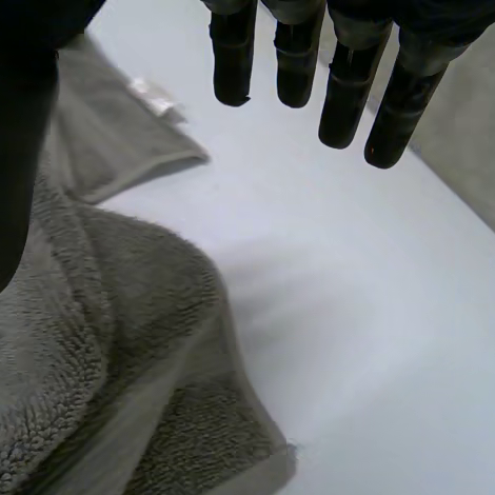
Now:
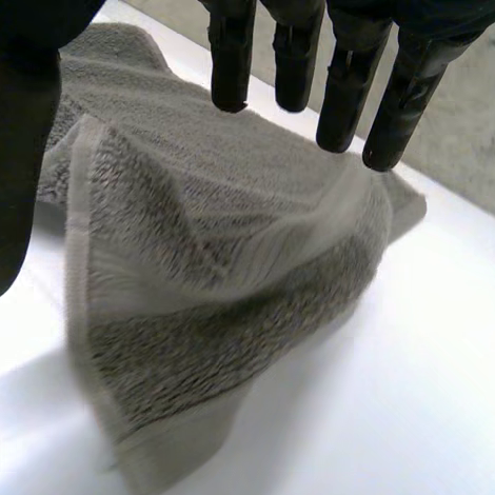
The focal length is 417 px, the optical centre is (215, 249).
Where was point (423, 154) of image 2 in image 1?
[475, 187]
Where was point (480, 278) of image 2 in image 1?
[480, 326]
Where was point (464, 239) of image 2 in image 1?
[481, 284]
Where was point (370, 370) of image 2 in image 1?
[334, 384]
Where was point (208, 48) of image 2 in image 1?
hidden
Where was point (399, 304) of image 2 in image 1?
[385, 333]
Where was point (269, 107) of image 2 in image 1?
hidden
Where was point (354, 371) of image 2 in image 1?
[319, 381]
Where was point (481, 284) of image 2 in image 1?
[478, 332]
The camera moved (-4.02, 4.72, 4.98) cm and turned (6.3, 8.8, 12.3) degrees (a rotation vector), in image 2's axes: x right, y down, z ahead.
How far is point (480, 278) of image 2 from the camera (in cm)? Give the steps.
In image 1: (480, 326)
Lens distortion: small
Without the rotation = (480, 326) rotated by (-6.3, -8.8, -12.3) degrees = (416, 317)
Parallax in x = 416 − 480 = -64 px
Pixels from centre = 416 − 215 = 201 px
Depth = (focal length × move right − pixels from centre × move ahead) / parallax = (417 × (-4.02) − 201 × 4.98) / (-64) = (-1676.34 − 1000.98) / (-64) = -2677.32 / (-64) = 41.8 cm
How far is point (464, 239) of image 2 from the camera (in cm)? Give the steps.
In image 1: (481, 284)
Lens distortion: small
Without the rotation = (481, 284) rotated by (-6.3, -8.8, -12.3) degrees = (406, 279)
Parallax in x = 406 − 464 = -58 px
Pixels from centre = 406 − 215 = 191 px
Depth = (focal length × move right − pixels from centre × move ahead) / parallax = (417 × (-4.02) − 191 × 4.98) / (-58) = (-1676.34 − 951.18) / (-58) = -2627.52 / (-58) = 45.3 cm
